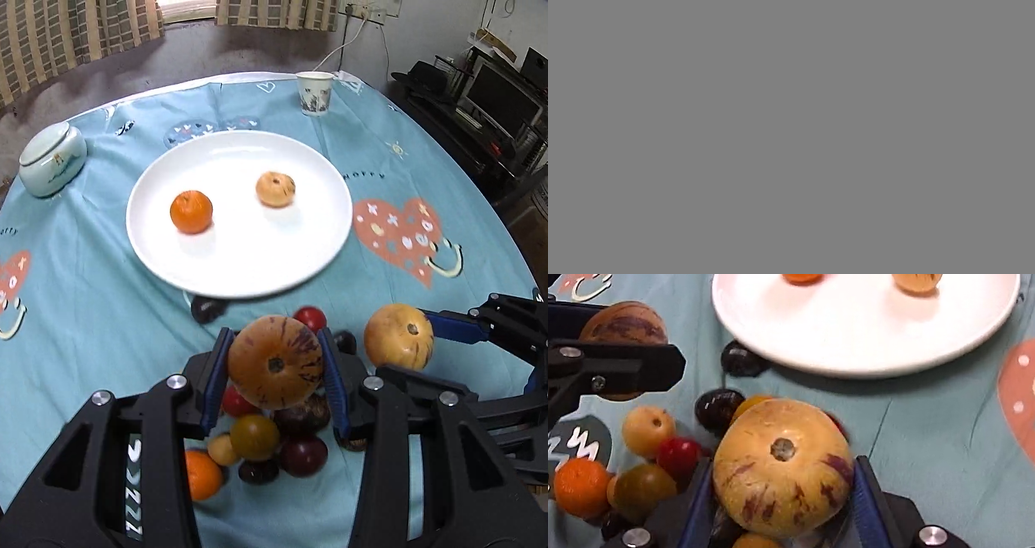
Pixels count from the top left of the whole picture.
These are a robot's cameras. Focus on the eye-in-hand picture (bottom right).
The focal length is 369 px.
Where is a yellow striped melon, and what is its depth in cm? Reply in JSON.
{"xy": [783, 475], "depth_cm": 10.3}
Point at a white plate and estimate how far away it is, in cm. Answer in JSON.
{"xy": [972, 336], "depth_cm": 20.6}
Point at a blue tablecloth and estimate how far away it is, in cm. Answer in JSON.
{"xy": [941, 451], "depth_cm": 20.3}
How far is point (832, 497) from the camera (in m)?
0.103
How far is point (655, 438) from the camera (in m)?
0.233
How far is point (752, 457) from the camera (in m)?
0.108
